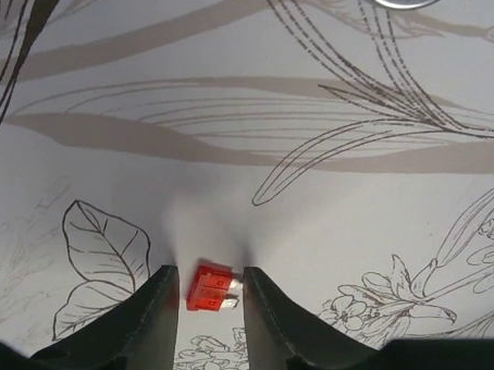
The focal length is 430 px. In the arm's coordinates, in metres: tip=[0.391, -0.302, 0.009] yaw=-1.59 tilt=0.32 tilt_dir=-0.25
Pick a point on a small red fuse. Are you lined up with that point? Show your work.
Small red fuse: at (217, 286)
Going straight down, the gripper lands at: (195, 273)
Gap right in the image ≈ 0.007 m
Gap up in the image ≈ -0.007 m
Image right, in the arm's axes = (cos(yaw), sin(yaw)) = (cos(-1.59), sin(-1.59)) = (-0.019, -1.000)
Image up, in the arm's axes = (-sin(yaw), cos(yaw)) = (1.000, -0.019)
Move = gap right · image right + gap up · image up = 0.007 · (-0.019, -1.000) + (-0.007) · (1.000, -0.019) = (-0.007, -0.007) m
New position = tip + move = (0.391, -0.302) + (-0.007, -0.007) = (0.384, -0.309) m
Distance to move = √((-0.007)² + (-0.007)²) = 0.010 m
Lined up (within 0.02 m)? 0.010 < 0.02, so yes
